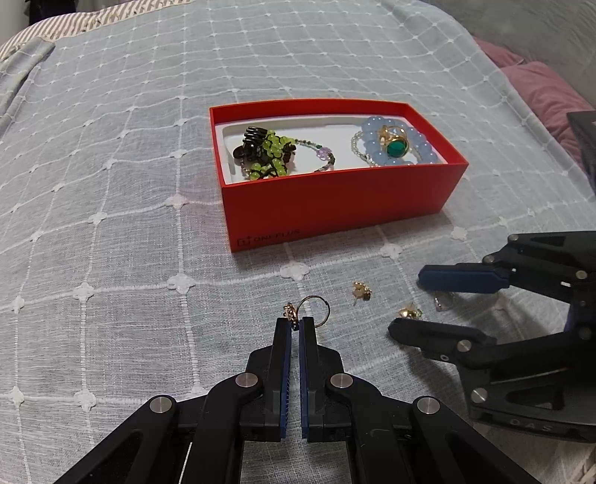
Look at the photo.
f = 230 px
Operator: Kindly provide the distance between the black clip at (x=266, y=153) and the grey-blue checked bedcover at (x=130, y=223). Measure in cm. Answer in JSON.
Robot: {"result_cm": 11.4}
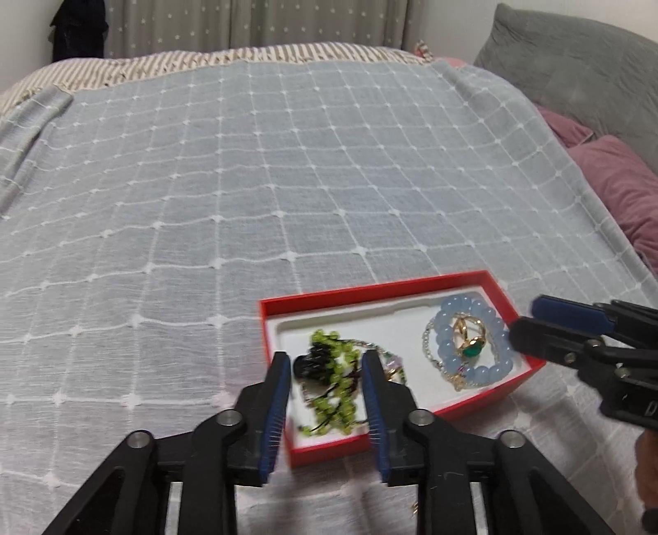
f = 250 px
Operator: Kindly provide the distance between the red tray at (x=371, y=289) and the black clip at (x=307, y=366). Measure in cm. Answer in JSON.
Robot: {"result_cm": 6.7}
